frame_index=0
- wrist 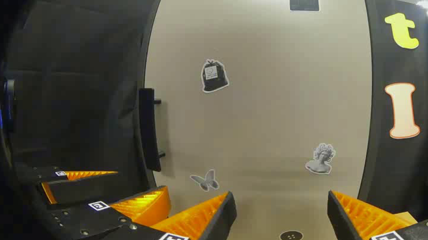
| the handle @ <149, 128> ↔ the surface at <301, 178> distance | 252 mm |
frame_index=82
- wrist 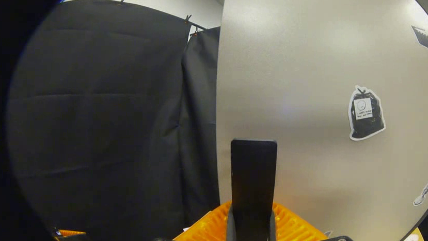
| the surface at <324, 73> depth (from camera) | 142 mm |
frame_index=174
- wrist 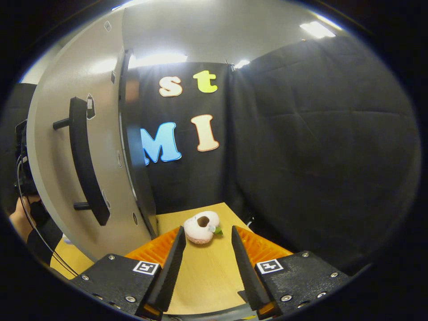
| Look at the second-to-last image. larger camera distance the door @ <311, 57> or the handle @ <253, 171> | The door |
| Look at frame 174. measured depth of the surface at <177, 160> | 920 mm |
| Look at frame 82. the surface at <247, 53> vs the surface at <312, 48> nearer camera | The surface at <312, 48> |
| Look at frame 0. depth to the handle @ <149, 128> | 306 mm |
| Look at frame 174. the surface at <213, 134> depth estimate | 1000 mm |
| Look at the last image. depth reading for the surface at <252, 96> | 904 mm |
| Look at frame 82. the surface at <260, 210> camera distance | 111 mm |
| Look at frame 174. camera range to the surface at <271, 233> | 845 mm |
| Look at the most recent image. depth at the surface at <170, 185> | 894 mm |
